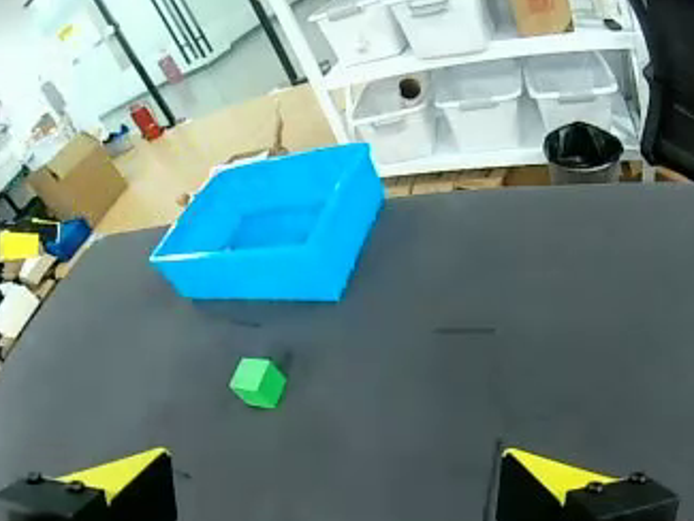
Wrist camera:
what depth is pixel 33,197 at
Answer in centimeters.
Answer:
Around 338.6 cm
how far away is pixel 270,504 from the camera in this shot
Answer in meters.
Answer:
Around 0.288 m
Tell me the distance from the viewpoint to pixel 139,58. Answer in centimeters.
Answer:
Around 365.9 cm
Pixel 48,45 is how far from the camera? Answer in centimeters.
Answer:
Around 356.1 cm
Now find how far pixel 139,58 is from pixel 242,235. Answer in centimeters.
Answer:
Around 406.1 cm
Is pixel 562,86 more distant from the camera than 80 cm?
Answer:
Yes
